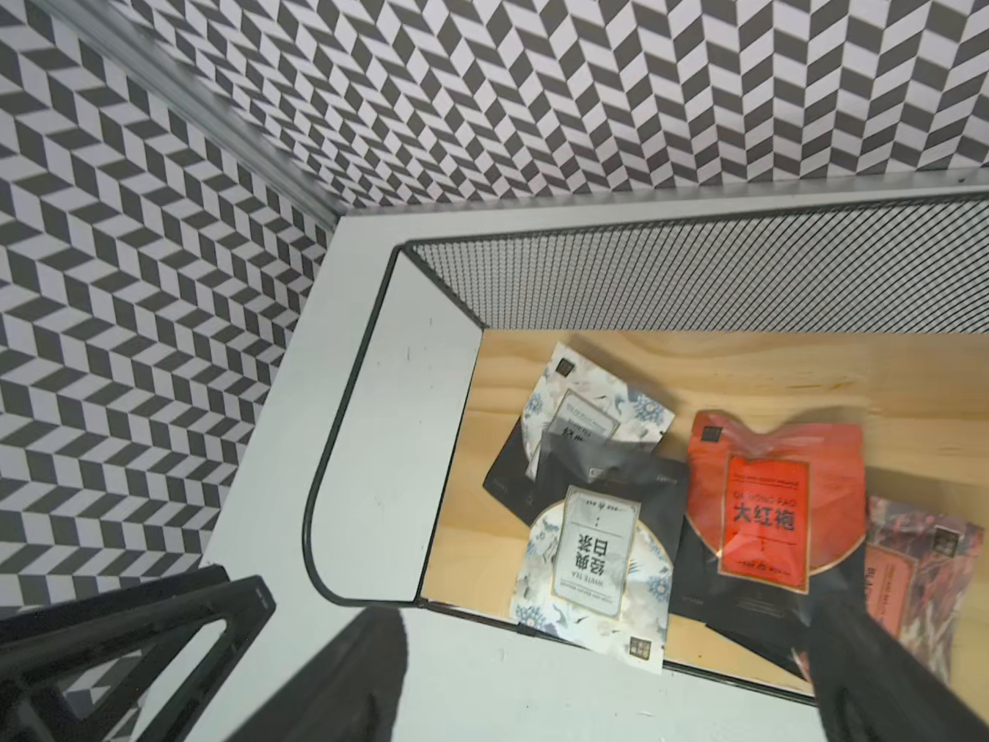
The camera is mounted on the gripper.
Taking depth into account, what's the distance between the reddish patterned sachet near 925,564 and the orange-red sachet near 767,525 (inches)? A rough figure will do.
2 inches
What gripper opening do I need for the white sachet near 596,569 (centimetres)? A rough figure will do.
7 centimetres
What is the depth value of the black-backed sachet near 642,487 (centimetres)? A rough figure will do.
24 centimetres
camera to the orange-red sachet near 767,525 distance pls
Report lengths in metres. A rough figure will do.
0.22 metres
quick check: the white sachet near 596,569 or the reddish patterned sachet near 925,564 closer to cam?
the reddish patterned sachet
